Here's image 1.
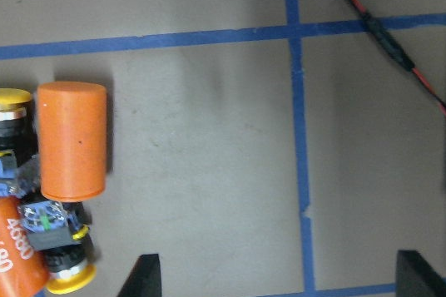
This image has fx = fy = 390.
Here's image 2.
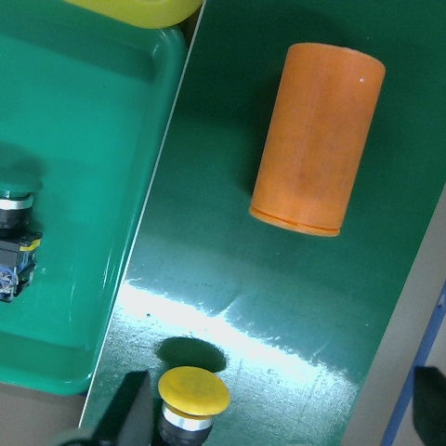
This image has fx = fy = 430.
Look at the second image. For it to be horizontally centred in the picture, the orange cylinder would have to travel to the left.
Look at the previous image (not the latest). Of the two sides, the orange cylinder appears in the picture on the left.
